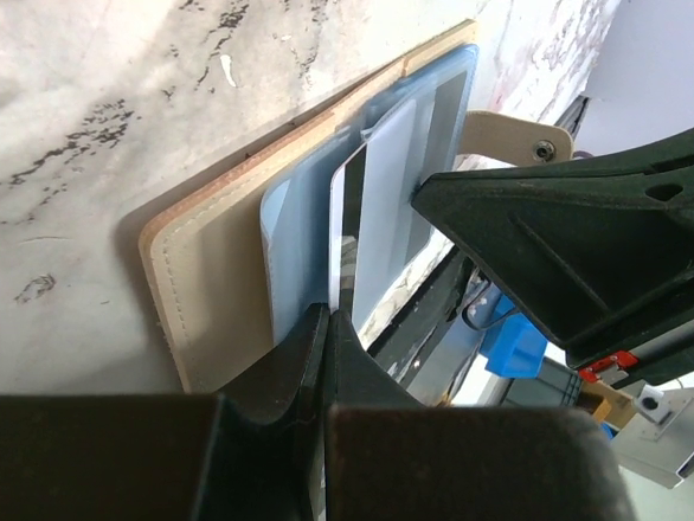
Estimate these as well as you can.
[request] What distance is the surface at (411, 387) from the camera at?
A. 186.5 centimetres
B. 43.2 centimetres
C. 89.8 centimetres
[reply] B. 43.2 centimetres
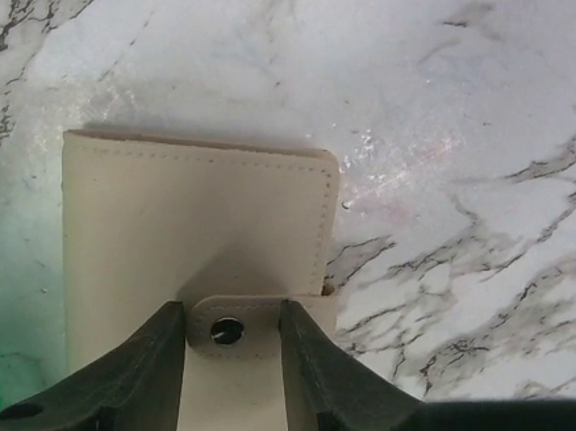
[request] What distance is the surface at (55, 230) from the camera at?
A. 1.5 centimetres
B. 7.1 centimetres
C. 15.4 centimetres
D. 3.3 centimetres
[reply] C. 15.4 centimetres
